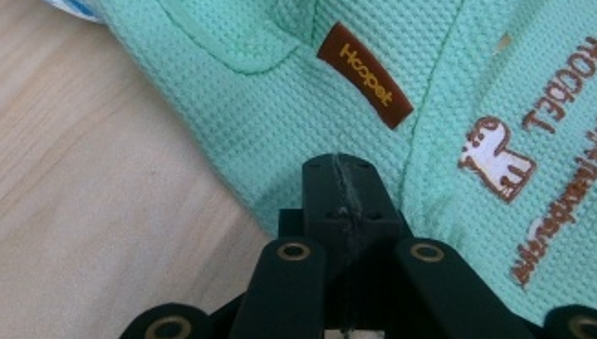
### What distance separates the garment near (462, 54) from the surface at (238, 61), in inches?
2.2

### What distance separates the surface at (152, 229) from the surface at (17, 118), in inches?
2.1

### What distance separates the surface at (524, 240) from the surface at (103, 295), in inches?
4.3

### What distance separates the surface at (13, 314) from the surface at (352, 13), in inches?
4.7

